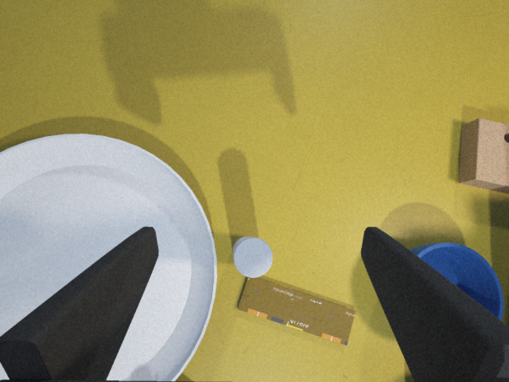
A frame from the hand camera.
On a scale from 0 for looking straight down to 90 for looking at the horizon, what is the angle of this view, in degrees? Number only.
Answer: 10
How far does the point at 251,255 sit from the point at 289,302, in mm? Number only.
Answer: 88
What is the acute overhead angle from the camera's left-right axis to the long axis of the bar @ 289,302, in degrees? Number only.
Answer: 19
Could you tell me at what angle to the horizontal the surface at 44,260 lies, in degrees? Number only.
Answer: 0
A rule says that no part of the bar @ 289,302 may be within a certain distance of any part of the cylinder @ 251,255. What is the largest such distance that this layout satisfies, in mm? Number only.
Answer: 8
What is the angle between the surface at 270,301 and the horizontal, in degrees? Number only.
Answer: 0
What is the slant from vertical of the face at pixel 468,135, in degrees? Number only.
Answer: 0
